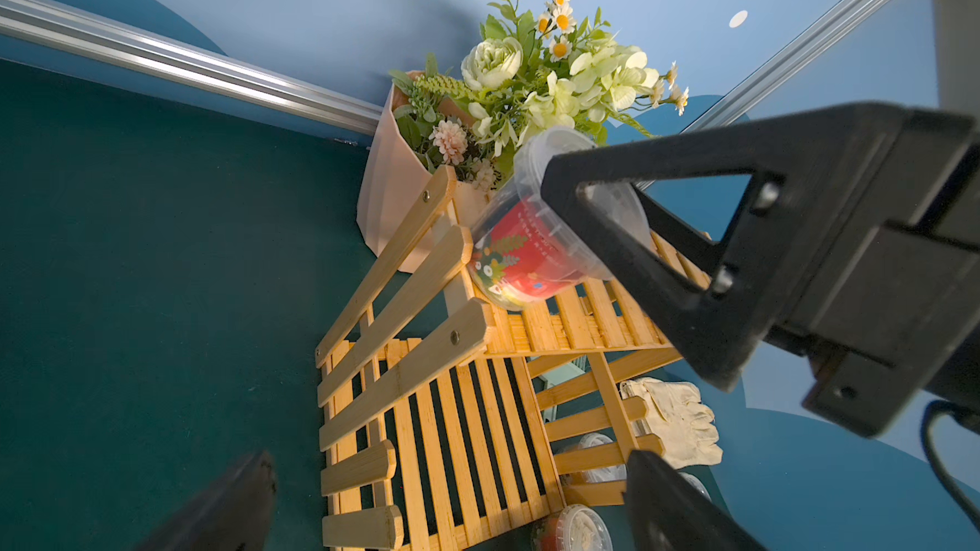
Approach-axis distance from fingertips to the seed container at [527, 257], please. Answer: About 7.8 centimeters.
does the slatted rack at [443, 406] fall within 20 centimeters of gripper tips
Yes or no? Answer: No.
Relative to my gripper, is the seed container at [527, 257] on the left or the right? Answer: Right.
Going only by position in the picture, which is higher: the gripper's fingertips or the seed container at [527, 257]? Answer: The seed container at [527, 257].
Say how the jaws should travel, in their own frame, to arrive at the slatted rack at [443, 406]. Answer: Left 0.6 centimeters, down 25.7 centimeters, forward 24.3 centimeters.
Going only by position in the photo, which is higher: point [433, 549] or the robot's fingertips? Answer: The robot's fingertips.
